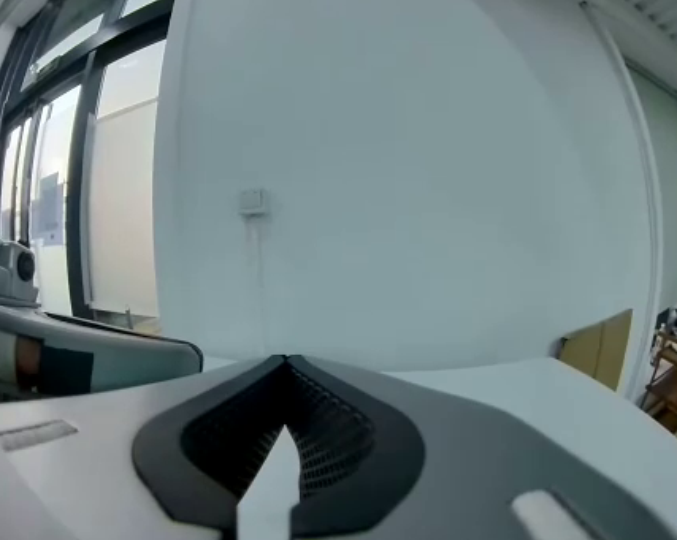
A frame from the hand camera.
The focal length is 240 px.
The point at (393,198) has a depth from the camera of 66.5 centimetres.
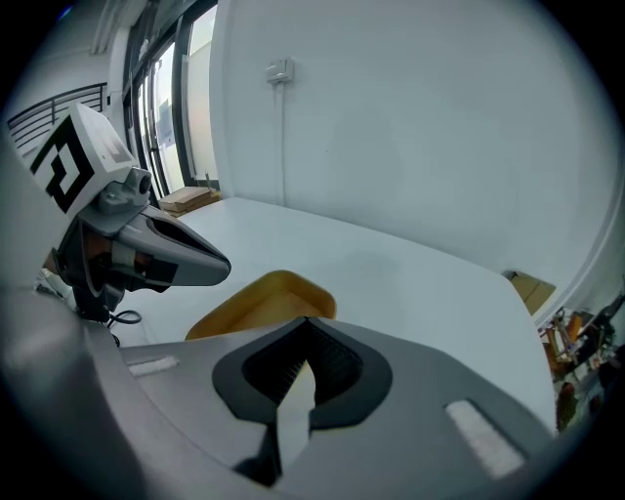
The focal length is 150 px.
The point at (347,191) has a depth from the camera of 46.6 centimetres.
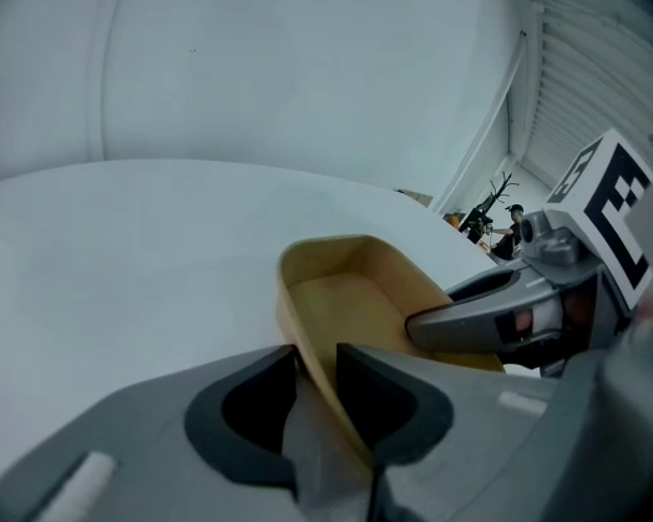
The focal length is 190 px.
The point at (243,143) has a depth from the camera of 35.4 centimetres.
